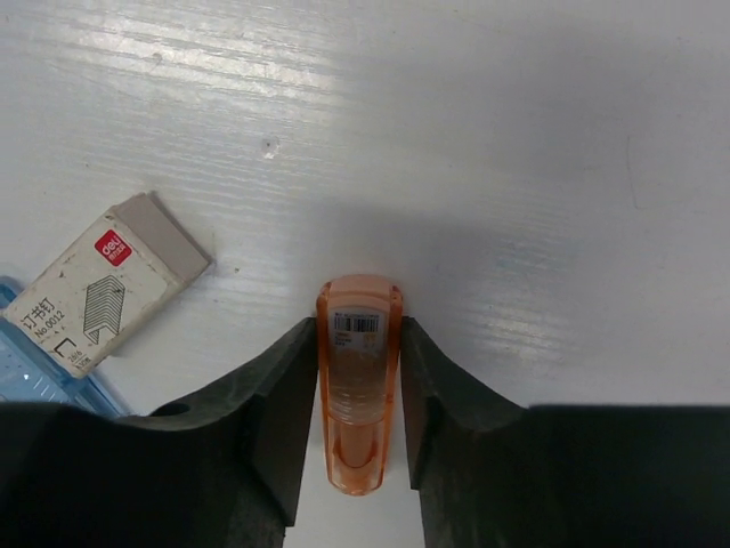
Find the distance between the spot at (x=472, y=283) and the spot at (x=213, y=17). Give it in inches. ~4 inches
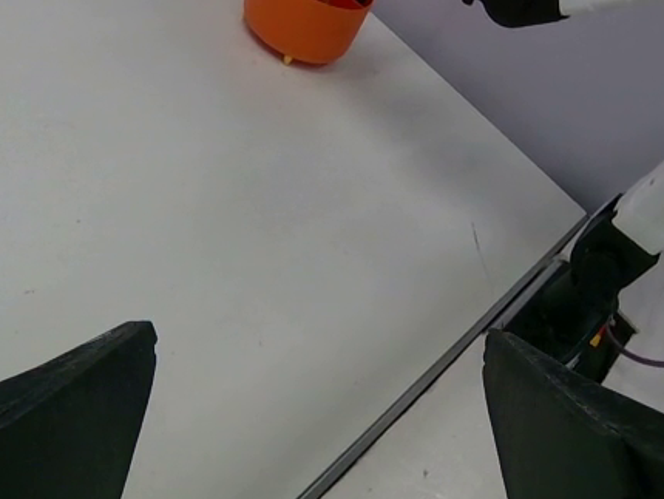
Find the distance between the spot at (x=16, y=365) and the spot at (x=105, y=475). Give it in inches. ~13 inches
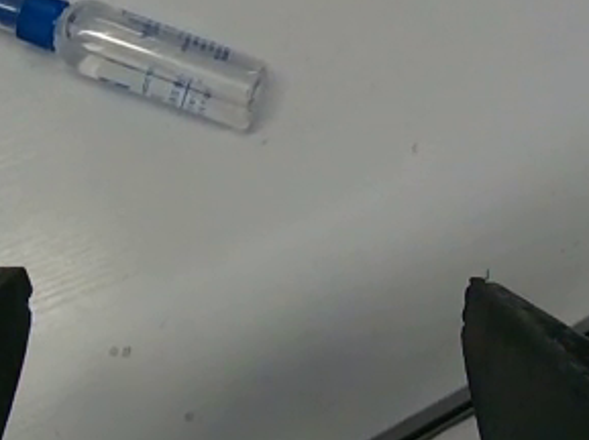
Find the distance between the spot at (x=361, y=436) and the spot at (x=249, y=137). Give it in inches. ~6 inches
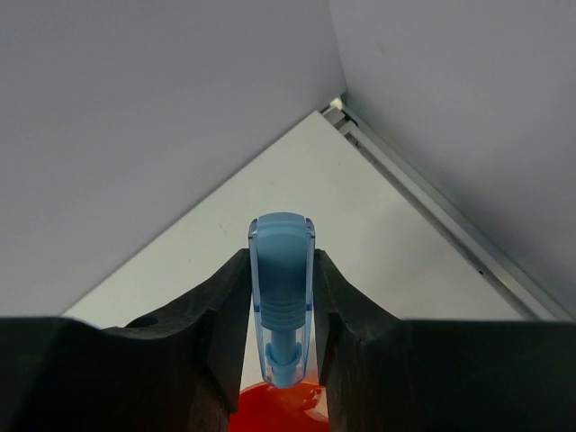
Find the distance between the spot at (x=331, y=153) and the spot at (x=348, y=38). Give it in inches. ~4 inches
